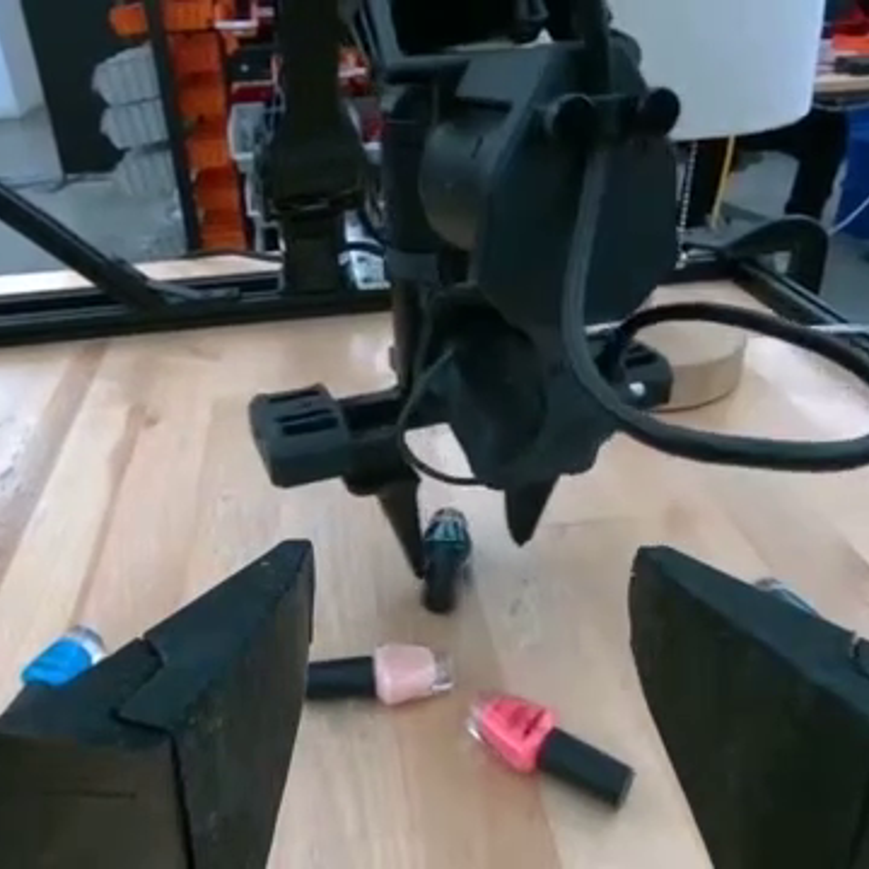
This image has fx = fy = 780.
depth reading for the black cap at (570, 759) (millimetres): 275
the black cap at (570, 759) offset left or right of the fingertips (millimetres; use signs: + is right): +53
Up/down (gripper camera) from the gripper axis to the black cap at (570, 759): down
